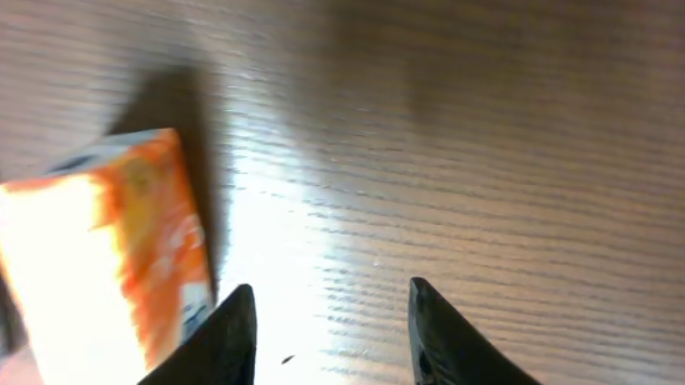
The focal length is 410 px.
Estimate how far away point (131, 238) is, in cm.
9.8
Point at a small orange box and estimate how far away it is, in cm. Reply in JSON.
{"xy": [115, 263], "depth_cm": 9.3}
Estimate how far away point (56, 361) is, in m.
0.100
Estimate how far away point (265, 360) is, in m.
0.162
